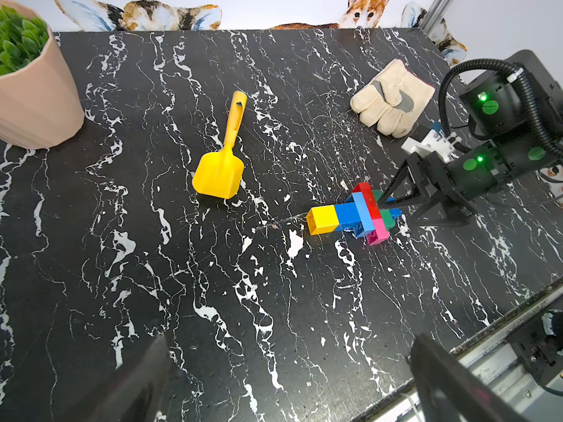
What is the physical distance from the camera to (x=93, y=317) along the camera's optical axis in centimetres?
30.1

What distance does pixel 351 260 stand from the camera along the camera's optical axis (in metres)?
0.390

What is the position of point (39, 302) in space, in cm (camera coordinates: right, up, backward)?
(-27.5, -9.7, -29.7)

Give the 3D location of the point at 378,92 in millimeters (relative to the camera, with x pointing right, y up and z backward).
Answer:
(218, 250, -550)

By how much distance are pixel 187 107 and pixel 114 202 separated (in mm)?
197

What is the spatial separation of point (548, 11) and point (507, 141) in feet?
1.845

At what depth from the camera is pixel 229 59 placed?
0.518m

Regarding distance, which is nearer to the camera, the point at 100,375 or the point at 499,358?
the point at 100,375

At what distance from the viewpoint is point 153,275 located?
33.0 centimetres

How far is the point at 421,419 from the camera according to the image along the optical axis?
0.318m

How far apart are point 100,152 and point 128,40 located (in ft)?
0.801

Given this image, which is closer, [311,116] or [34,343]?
[34,343]

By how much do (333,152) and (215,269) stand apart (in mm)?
288

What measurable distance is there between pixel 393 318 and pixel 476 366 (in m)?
0.141

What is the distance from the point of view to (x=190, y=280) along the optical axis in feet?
1.103

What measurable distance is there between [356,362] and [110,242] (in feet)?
1.175

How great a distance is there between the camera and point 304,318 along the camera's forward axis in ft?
1.127

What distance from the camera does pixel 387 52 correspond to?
64.9 cm

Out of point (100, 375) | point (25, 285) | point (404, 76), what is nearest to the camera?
point (100, 375)

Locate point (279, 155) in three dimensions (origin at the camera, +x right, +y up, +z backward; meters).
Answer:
(-0.003, 0.093, -0.446)

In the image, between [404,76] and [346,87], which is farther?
[404,76]

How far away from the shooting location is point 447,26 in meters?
0.724

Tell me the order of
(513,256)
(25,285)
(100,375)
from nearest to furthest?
(100,375) < (25,285) < (513,256)
